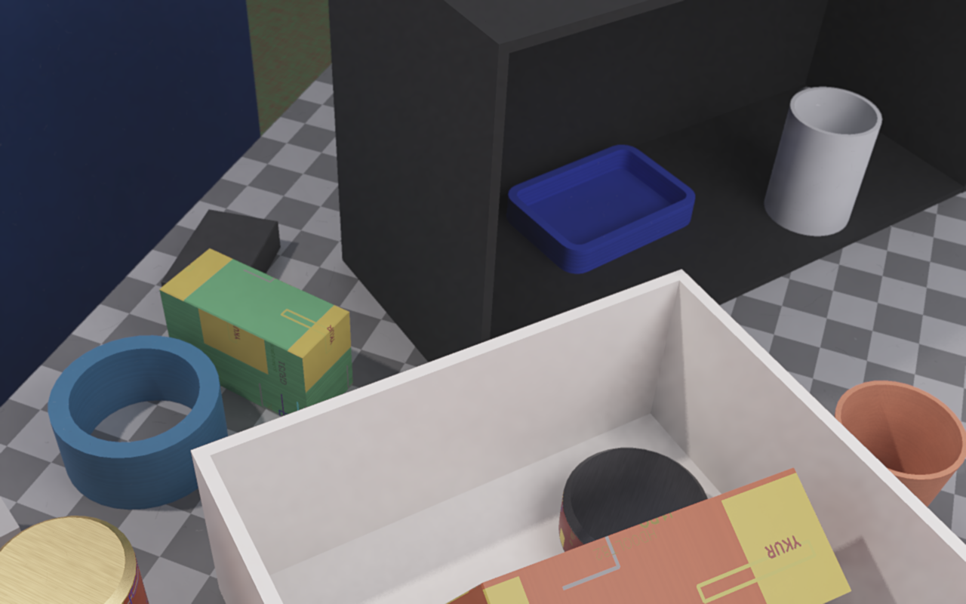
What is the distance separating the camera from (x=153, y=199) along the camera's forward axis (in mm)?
1233

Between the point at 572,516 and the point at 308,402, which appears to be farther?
the point at 308,402

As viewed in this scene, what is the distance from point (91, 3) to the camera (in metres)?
1.040

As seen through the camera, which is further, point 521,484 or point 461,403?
point 521,484

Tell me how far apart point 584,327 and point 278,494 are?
0.633ft

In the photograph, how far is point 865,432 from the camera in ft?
2.202

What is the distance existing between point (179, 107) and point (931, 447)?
88.2cm

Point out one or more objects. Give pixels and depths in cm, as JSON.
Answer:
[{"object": "tray", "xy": [599, 208], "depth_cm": 88.5}]

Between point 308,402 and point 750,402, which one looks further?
point 308,402

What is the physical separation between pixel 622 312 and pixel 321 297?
0.835 feet

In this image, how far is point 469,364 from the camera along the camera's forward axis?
60.5cm

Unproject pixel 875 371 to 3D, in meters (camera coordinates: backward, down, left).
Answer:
(-0.778, 0.049, -0.272)

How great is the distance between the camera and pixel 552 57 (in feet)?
2.741

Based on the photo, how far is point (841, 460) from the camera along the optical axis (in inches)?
22.68

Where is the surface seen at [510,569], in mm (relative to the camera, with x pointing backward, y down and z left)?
(-642, 154, -16)

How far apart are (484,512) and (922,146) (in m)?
0.537

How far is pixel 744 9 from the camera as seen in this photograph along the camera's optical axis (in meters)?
0.929

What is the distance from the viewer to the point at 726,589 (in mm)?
510
